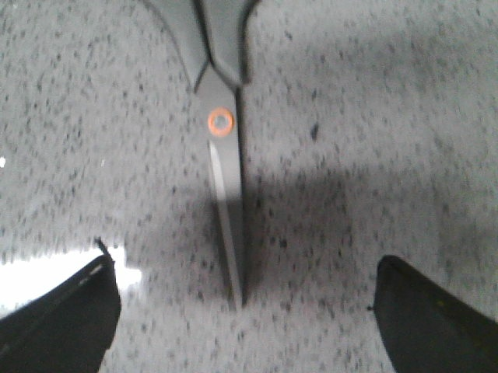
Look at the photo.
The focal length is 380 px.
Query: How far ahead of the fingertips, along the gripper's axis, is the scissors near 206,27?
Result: Approximately 7.8 centimetres.
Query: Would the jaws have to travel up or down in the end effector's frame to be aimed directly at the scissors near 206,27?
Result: Go up.
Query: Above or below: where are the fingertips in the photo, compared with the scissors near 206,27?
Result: The fingertips appear below the scissors near 206,27 in the photo.
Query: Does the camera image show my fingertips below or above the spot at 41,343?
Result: In the camera image, the fingertips are above the spot at 41,343.
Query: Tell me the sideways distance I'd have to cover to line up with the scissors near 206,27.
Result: Just about 1.9 centimetres left.
